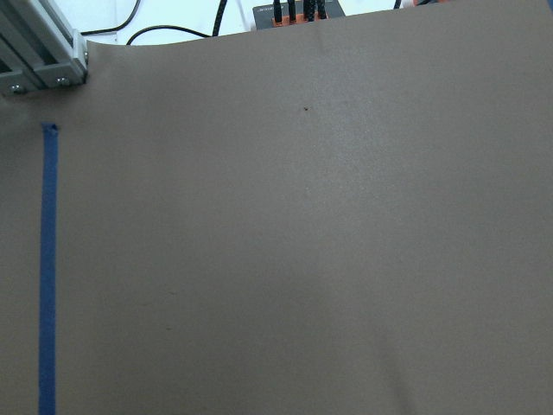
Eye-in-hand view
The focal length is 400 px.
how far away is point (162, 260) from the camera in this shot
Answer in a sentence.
The camera is 25.9 cm from point (162, 260).
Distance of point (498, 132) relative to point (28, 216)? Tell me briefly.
Around 33.3 cm.
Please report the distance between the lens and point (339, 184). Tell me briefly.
About 27.5 cm.
